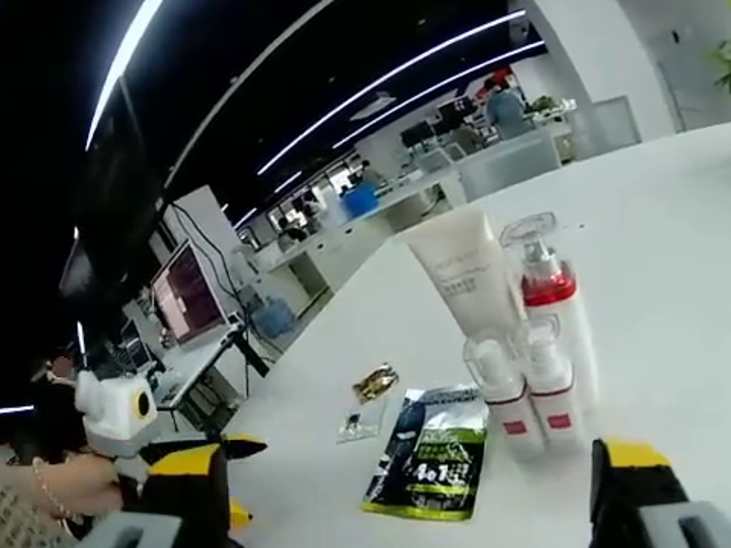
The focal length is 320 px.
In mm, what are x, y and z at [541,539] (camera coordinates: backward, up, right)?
(-130, -172, 109)

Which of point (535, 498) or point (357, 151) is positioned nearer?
point (535, 498)

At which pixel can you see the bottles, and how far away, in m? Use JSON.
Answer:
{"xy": [532, 346], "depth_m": 0.157}

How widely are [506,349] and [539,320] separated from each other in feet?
0.087

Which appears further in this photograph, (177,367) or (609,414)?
(177,367)

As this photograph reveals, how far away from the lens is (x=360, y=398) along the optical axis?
41.8 cm

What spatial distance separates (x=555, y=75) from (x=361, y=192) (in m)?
4.006

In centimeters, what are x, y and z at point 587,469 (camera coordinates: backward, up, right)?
(-15.4, -13.7, 15.4)

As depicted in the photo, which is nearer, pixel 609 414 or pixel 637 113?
pixel 609 414

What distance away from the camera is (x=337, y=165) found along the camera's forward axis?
5438 mm

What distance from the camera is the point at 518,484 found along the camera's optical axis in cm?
18.1

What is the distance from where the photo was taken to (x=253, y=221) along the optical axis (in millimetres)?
5467

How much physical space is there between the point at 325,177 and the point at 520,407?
5.616 metres

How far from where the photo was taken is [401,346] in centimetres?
47.9

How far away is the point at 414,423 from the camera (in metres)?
0.307

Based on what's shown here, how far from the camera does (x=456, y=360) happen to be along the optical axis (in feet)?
1.224

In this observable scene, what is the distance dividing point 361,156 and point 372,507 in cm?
580.5

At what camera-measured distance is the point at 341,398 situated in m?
0.446
